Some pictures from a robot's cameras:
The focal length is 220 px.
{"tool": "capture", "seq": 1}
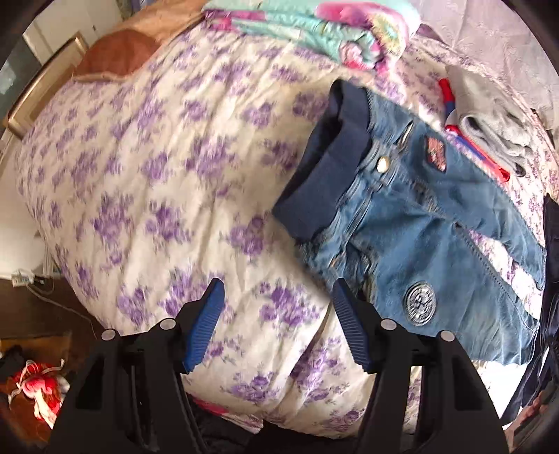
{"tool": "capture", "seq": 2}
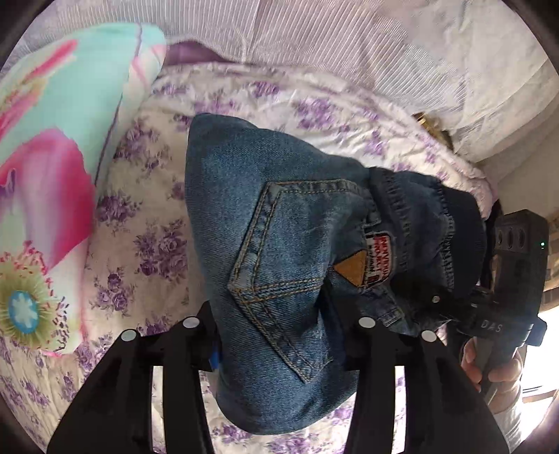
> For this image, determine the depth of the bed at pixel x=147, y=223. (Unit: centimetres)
21.7
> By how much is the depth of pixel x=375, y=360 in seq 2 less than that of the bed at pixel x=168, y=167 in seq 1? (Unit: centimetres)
20.3
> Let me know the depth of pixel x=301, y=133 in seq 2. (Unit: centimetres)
29.4
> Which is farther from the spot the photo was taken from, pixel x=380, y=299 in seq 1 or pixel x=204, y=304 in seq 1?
pixel x=380, y=299 in seq 1
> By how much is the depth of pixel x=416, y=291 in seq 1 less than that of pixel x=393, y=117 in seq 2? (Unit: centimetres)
6.8
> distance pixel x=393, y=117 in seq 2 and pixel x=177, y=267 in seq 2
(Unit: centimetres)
39.8
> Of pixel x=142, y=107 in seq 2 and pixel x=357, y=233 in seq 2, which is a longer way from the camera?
pixel x=142, y=107 in seq 2
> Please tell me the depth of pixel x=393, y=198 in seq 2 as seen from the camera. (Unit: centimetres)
13.3
